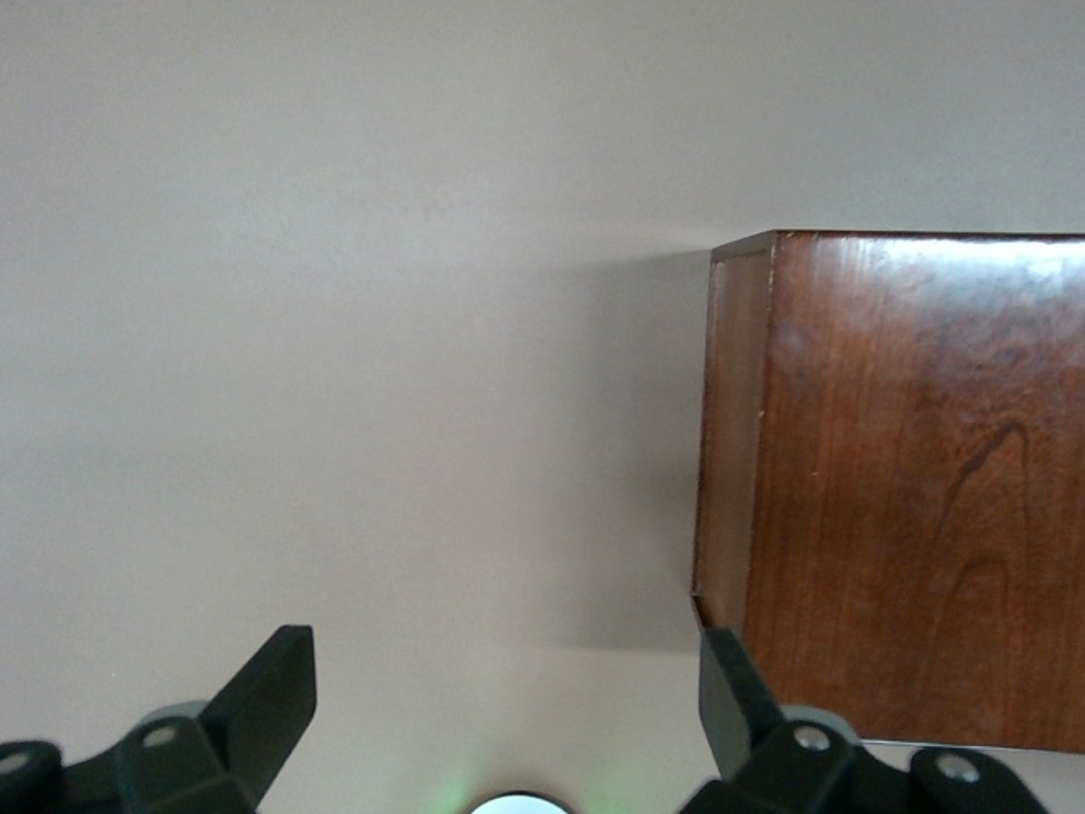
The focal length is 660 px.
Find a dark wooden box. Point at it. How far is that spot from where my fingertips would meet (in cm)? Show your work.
Where the fingertips would meet: at (506, 662), depth ≈ 16.4 cm
Dark wooden box: at (890, 501), depth ≈ 41.9 cm
Ahead = object depth - fingertip depth = 41.9 - 16.4 = 25.5 cm
Right of the fingertips ≈ 23.0 cm
Down from the fingertips ≈ -0.7 cm
Distance = sqrt(ahead^2 + right^2 + down^2) = sqrt(25.5^2 + 23.0^2 + (-0.7)^2) = 34.3 cm
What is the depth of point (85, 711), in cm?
73.4
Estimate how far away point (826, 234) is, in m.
0.392
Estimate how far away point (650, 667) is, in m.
0.680
